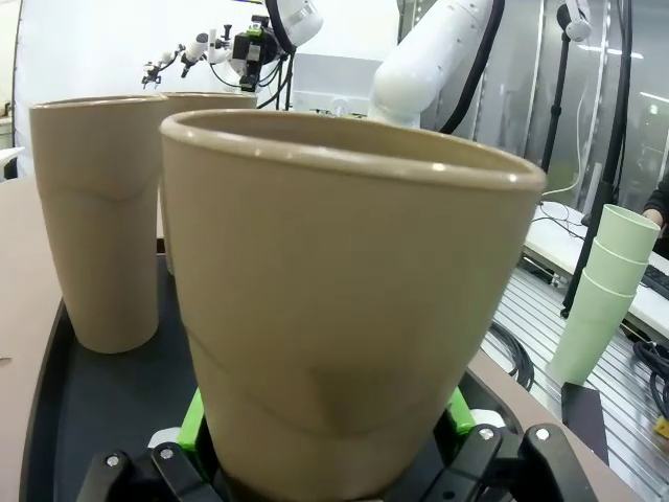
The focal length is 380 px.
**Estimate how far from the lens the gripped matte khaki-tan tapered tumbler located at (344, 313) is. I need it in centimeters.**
5.7 cm

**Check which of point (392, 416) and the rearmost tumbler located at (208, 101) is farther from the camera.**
the rearmost tumbler located at (208, 101)

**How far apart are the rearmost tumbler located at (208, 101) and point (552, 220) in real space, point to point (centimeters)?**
107.2 cm

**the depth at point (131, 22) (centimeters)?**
230.1 cm

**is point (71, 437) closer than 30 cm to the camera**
yes

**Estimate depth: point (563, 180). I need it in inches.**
100.1 in

